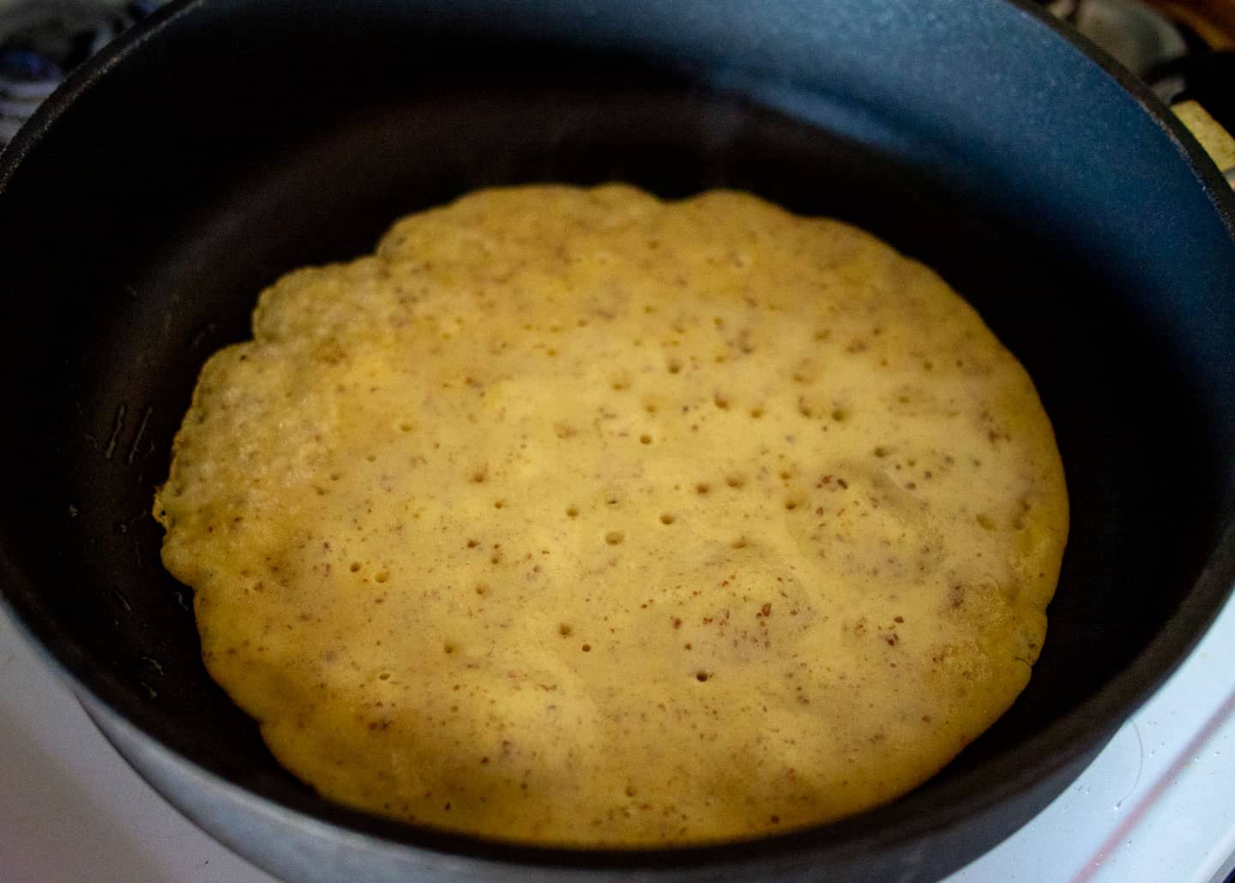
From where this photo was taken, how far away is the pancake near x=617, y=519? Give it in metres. approx. 0.342 m
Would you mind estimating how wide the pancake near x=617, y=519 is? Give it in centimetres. approx. 18.0 cm
